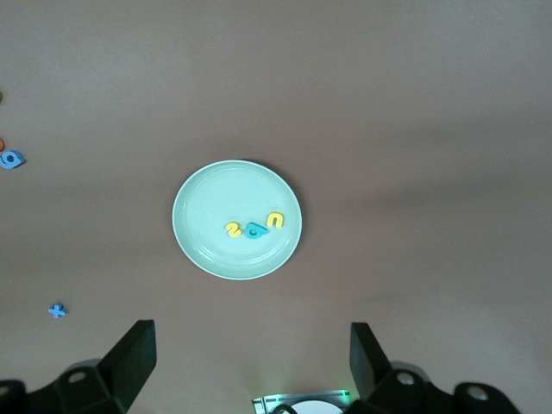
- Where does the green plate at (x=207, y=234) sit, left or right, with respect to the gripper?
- Left.
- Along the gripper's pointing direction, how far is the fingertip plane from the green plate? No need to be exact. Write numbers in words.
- Thirty-eight centimetres.
